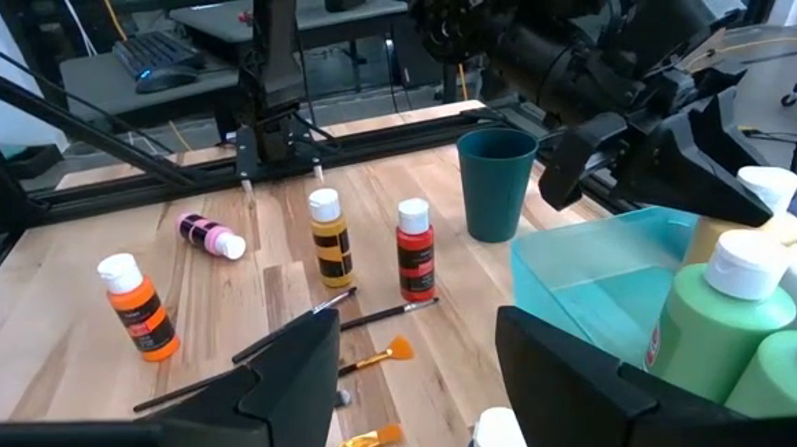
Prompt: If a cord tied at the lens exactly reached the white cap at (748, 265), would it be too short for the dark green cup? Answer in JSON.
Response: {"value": "yes"}

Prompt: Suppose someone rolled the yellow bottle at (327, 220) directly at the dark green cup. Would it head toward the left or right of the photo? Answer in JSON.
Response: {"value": "right"}

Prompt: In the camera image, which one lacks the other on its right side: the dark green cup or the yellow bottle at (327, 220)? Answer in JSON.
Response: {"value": "the dark green cup"}

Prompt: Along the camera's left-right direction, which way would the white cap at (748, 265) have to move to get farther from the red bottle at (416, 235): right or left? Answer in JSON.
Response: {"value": "right"}

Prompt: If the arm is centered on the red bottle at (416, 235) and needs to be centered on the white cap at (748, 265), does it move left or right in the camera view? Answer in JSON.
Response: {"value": "right"}

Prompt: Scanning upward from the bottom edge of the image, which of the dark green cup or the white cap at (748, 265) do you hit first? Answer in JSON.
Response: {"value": "the white cap"}

